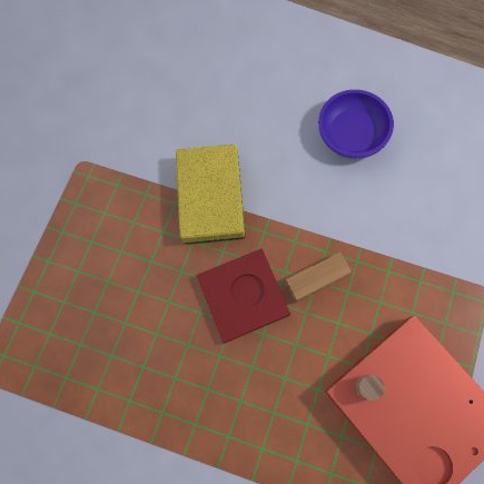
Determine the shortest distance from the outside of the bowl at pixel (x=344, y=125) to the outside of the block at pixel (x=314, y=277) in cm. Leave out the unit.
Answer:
12
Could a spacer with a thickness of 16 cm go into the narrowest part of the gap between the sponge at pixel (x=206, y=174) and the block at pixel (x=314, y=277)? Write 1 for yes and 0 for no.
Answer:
0
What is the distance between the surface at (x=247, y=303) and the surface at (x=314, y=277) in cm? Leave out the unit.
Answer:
8
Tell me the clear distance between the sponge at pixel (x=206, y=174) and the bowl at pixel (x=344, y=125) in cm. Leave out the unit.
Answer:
10
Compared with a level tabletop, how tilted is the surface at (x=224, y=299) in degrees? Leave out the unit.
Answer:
0
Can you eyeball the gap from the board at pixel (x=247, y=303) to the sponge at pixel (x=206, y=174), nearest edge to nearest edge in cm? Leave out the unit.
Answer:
2
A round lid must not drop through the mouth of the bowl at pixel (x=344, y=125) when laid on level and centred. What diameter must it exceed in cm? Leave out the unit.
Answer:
8
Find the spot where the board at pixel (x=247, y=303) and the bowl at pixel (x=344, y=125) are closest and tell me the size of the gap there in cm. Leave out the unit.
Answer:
15
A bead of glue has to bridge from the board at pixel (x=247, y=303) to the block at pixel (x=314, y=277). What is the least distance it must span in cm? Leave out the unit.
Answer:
1
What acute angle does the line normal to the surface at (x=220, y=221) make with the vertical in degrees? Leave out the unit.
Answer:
0
